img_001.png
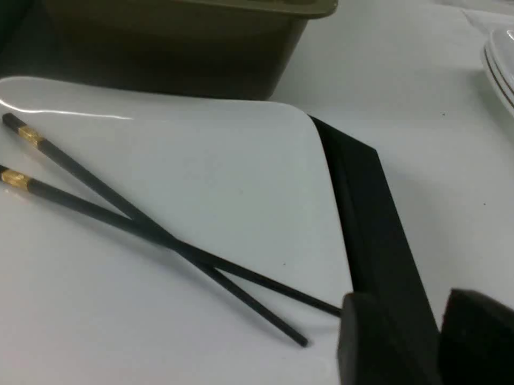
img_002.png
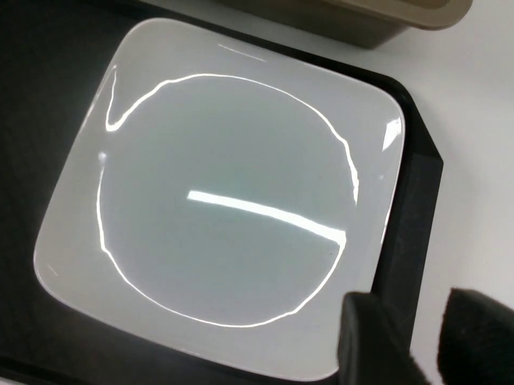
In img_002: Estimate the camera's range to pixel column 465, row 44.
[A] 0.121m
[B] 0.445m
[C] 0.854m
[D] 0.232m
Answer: B
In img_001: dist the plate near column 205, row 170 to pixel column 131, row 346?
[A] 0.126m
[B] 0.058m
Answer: A
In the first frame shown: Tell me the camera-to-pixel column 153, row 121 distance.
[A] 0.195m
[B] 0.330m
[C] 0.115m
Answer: B
